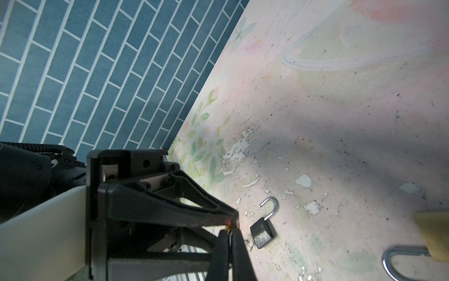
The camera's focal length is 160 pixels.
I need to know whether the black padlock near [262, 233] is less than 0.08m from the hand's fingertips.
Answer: No.
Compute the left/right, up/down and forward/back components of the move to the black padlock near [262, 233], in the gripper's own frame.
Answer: Right: 0.053m, then down: 0.125m, then forward: 0.094m.
